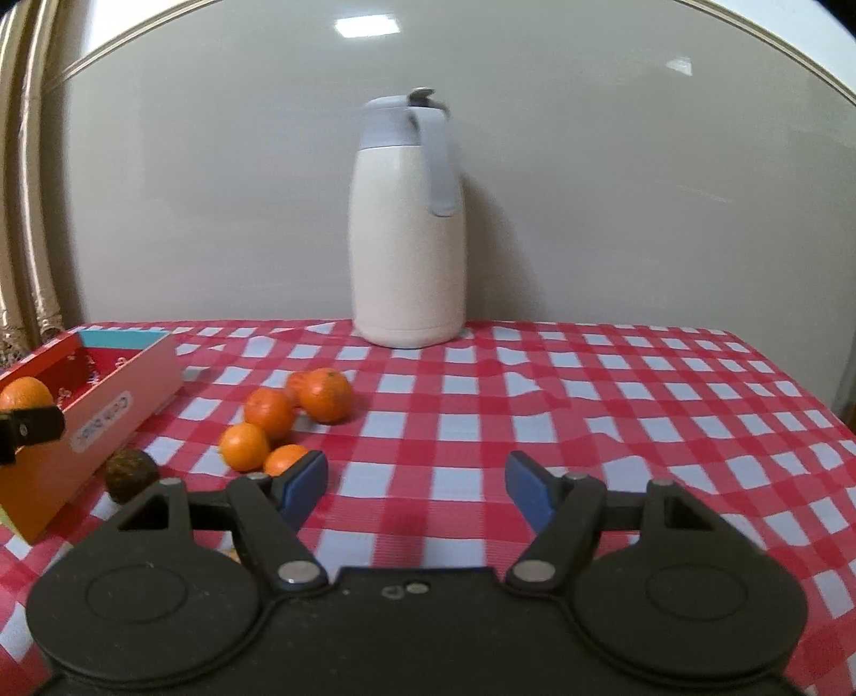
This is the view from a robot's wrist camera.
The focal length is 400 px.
What's the white thermos jug at (407, 241)'s width in inches? No need to be exact. Leave out the unit.
5
Let me know the depth of the red-and-white checked tablecloth at (616, 429). Use inches. No need to be exact. Leave out the unit.
11
Order the dark brown round fruit at (130, 474) and the white thermos jug at (407, 241) by distance to the camera: which is closest?
dark brown round fruit
Give me the depth of the box at (102, 423). Use inches. No need to be exact. Leave out the unit.
9
